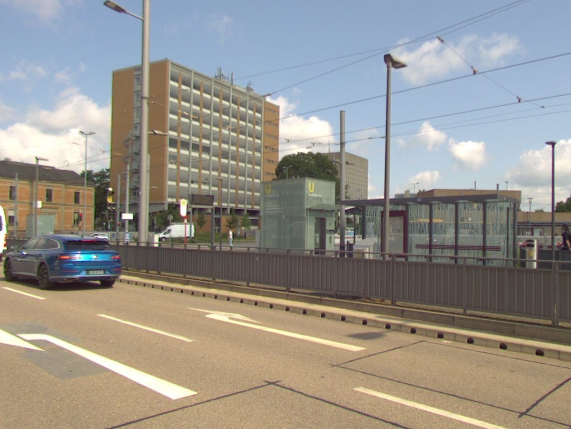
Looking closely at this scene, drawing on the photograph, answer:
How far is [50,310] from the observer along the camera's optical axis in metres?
9.88

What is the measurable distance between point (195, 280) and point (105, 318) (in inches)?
176

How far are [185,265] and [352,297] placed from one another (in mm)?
6096

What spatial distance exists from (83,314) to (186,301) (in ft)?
8.61

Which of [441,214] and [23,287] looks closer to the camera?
[23,287]

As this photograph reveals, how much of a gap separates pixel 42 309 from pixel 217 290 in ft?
12.9

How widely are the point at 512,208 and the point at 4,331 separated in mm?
16272

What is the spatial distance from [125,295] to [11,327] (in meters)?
4.47

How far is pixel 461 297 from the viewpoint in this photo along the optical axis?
7729 mm

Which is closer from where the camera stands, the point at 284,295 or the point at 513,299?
the point at 513,299

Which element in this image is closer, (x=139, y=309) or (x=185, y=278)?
(x=139, y=309)

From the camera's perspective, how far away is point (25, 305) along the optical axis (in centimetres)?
1042

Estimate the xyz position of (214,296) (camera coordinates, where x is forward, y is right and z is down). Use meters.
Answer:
(11.66, -1.68, 1.92)

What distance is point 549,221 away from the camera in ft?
53.7

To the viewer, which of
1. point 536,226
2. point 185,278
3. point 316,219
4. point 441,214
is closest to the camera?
point 185,278

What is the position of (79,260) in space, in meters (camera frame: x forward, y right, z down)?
(11.37, -4.66, 1.03)

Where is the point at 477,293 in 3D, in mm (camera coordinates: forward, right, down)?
(7419, 3108, 1238)

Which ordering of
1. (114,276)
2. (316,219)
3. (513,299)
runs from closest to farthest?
(513,299) → (114,276) → (316,219)

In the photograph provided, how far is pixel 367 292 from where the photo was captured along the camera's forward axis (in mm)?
9057

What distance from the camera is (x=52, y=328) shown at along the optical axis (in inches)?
316

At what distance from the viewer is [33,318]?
8.96 m

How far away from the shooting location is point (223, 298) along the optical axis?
11.4 meters

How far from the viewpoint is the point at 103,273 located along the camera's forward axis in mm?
10840
